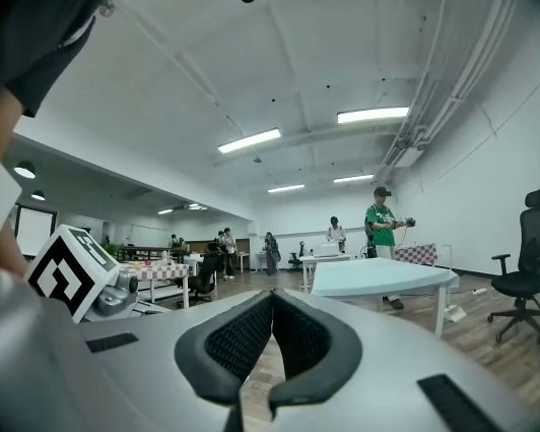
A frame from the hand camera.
Depth of point x=248, y=85 from the viewer? Report lengths in m. Answer: Roughly 2.20 m
Find the depth of point x=269, y=213. Report lengths in m. Answer: Roughly 6.20 m
How far is point x=291, y=75 from where the picture was taken? Report lengths in m. Answer: Roughly 2.03 m
Depth of point x=249, y=249 from the viewer? Report lengths in m. Answer: Roughly 6.12 m
how far is point x=291, y=75 from point x=258, y=180 in real life
Report lengths in m. Answer: Roughly 3.63 m
Of the two, point x=414, y=212 and point x=258, y=180, which one is farther back? Answer: Point x=258, y=180
Length of the straight line joining point x=248, y=85 and point x=309, y=176? Report lengths in m. Answer: Roughly 3.39 m
